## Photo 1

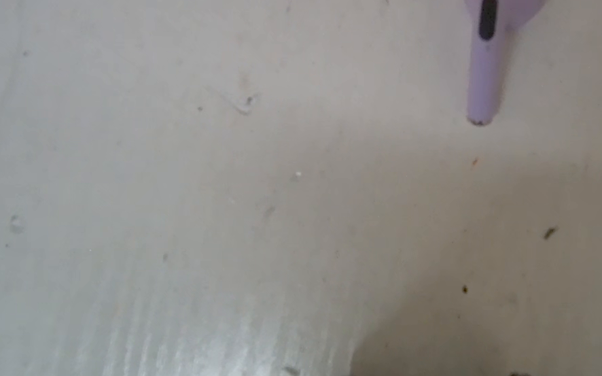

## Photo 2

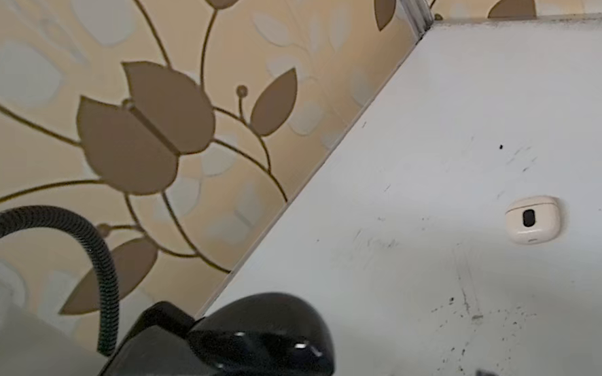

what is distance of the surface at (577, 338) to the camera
33.6 centimetres.
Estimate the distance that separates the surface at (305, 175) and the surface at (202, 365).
61.3 centimetres.
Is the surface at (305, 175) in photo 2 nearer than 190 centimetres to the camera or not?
Yes.
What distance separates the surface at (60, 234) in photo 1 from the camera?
11.2 centimetres.
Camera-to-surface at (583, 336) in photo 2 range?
33.4 centimetres.
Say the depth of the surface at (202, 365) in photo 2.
18.0 centimetres.
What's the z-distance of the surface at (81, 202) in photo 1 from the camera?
11.0 centimetres.
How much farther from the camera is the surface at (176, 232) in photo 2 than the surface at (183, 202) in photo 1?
58.1 centimetres.
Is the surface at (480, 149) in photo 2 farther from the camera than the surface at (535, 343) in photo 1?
Yes.
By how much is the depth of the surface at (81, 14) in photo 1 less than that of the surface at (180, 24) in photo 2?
52.6 centimetres.
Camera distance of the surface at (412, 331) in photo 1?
9.9 centimetres.
